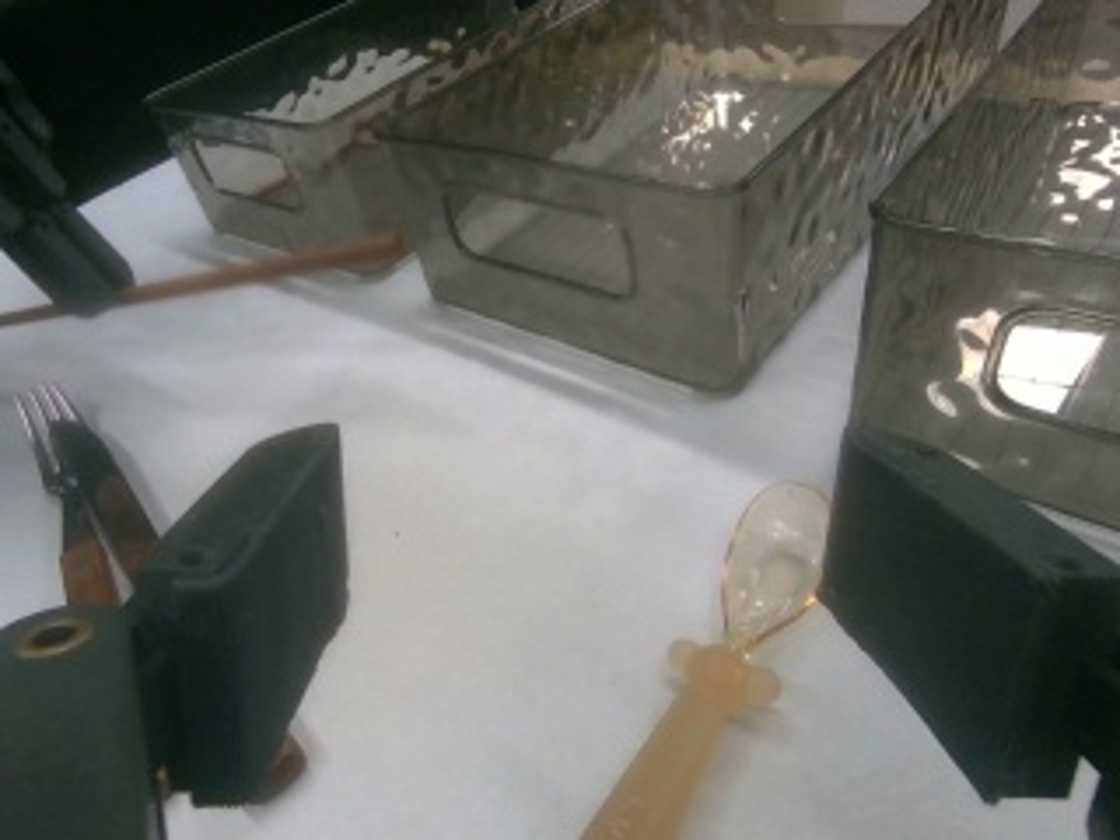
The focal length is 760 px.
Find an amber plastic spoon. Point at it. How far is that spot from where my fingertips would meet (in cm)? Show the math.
Where the fingertips would meet: pixel (577, 464), depth ≈ 11.2 cm
Amber plastic spoon: pixel (754, 568), depth ≈ 20.8 cm
Forward = object depth - fingertip depth = 20.8 - 11.2 = 9.6 cm
Right of the fingertips ≈ 5.6 cm
Down from the fingertips ≈ 3.4 cm
Total distance = sqrt(forward^2 + right^2 + down^2) = sqrt(9.6^2 + 5.6^2 + 3.4^2) = 11.6 cm
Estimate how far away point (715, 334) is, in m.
0.240
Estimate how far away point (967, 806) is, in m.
0.156
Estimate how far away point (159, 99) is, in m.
0.394
